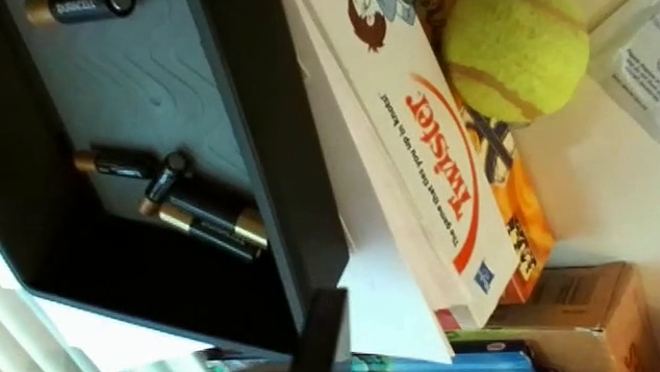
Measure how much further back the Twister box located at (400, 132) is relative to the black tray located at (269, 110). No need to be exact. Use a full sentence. Measured from the camera, the Twister box located at (400, 132) sits behind the black tray located at (269, 110) by 6 cm.
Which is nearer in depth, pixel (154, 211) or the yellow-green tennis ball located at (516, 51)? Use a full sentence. Pixel (154, 211) and the yellow-green tennis ball located at (516, 51) differ in depth, and the closer of them is the yellow-green tennis ball located at (516, 51).
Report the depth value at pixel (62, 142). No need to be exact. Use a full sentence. The estimated depth of pixel (62, 142) from the camera is 36 cm.
